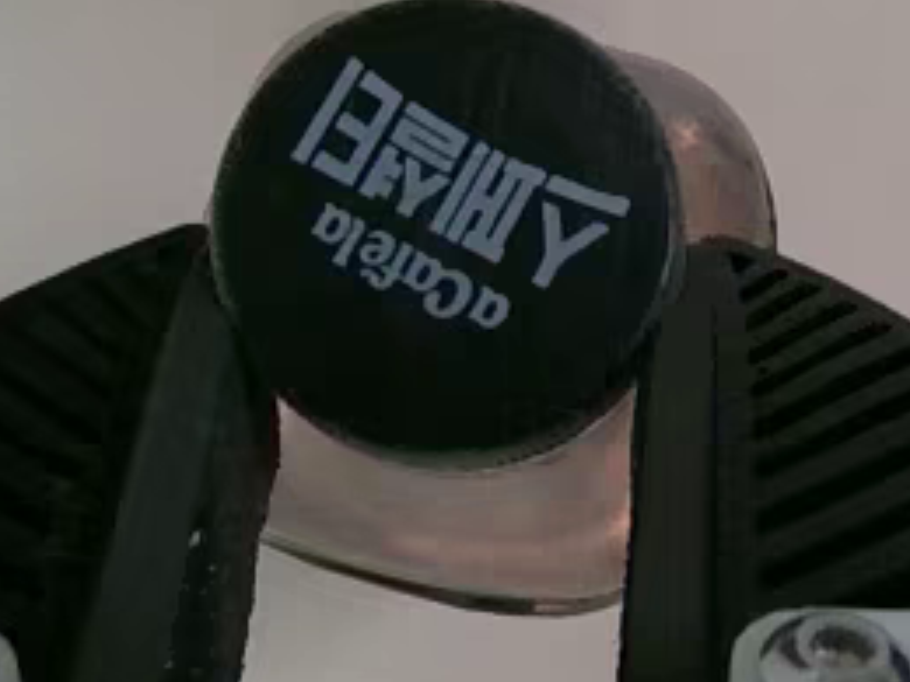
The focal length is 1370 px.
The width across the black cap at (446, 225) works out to 0.037 metres.
